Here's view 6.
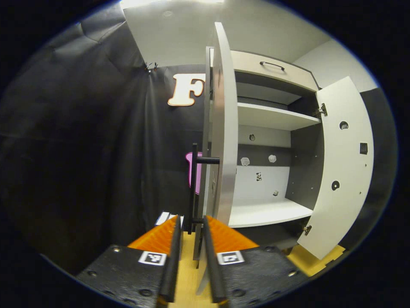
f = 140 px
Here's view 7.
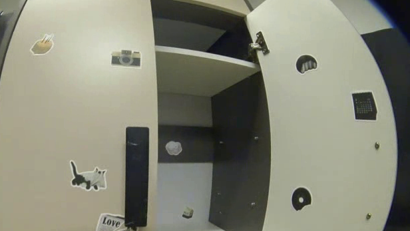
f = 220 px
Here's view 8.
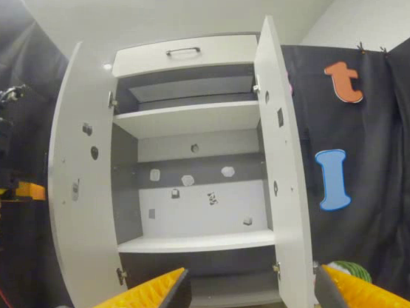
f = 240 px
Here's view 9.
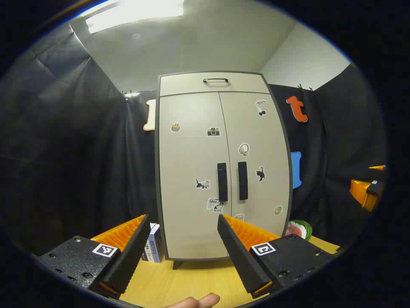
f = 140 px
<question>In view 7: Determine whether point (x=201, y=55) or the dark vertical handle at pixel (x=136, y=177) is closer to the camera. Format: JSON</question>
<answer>{"answer": "dark vertical handle at pixel (x=136, y=177)"}</answer>
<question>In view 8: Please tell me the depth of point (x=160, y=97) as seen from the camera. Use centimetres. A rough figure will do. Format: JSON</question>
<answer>{"answer_cm": 99}</answer>
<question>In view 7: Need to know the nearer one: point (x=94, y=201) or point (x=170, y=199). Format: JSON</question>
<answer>{"answer": "point (x=94, y=201)"}</answer>
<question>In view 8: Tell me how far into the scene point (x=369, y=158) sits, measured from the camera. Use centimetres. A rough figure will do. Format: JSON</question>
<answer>{"answer_cm": 95}</answer>
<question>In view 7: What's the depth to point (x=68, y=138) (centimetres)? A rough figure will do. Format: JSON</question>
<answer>{"answer_cm": 24}</answer>
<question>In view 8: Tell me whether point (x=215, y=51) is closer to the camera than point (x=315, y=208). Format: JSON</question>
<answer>{"answer": true}</answer>
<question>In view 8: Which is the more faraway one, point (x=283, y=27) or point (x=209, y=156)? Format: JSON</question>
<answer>{"answer": "point (x=283, y=27)"}</answer>
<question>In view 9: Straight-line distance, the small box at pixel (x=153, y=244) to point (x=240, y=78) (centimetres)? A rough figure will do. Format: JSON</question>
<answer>{"answer_cm": 98}</answer>
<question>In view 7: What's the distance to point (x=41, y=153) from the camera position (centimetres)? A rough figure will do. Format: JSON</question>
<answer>{"answer_cm": 22}</answer>
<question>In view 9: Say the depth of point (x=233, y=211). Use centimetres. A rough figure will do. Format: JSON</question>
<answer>{"answer_cm": 44}</answer>
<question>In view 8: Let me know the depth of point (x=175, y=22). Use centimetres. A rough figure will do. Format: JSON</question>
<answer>{"answer_cm": 219}</answer>
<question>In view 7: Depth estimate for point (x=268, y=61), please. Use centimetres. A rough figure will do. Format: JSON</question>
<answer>{"answer_cm": 42}</answer>
